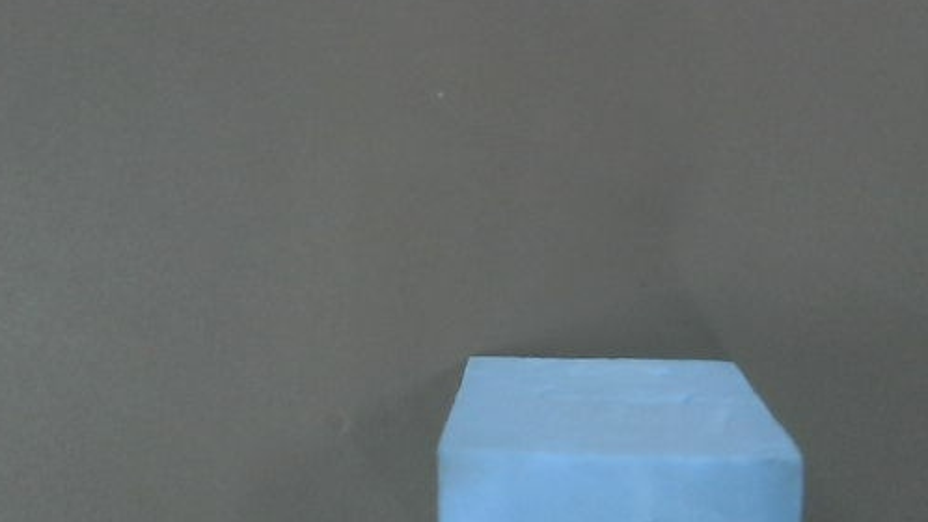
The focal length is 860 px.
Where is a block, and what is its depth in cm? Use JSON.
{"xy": [619, 494], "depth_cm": 14.0}
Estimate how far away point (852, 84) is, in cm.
19.6
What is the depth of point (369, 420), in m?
0.21
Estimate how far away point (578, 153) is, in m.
0.20
